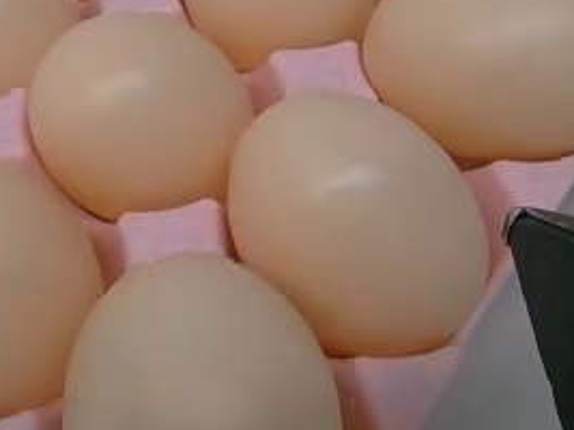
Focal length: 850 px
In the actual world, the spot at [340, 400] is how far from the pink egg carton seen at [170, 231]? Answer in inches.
1.5 inches

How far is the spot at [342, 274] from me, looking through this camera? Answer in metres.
0.136 metres

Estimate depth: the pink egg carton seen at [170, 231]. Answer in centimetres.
14.2 centimetres

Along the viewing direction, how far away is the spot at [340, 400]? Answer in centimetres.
13.3 centimetres

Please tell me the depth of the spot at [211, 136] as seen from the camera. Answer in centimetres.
15.0 centimetres

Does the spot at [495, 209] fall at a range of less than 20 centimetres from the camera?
yes

